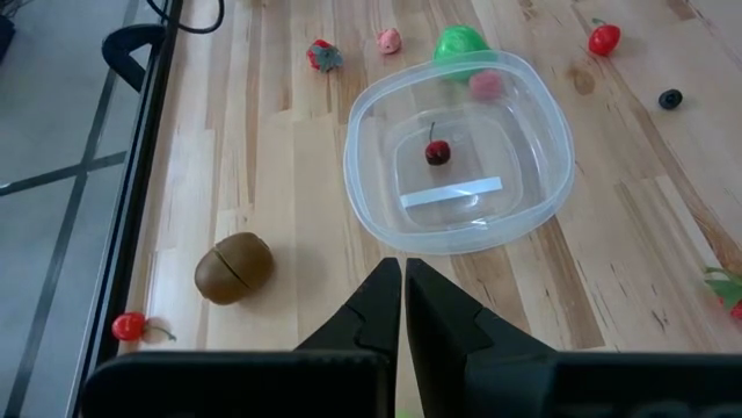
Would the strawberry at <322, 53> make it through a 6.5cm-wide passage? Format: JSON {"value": true}
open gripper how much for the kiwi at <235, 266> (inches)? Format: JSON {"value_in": 2.5}
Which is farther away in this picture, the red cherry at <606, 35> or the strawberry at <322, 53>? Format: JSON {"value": "strawberry"}
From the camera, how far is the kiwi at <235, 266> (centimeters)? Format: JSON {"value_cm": 29.9}
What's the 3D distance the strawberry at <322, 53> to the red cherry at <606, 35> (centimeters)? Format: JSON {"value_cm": 28.4}
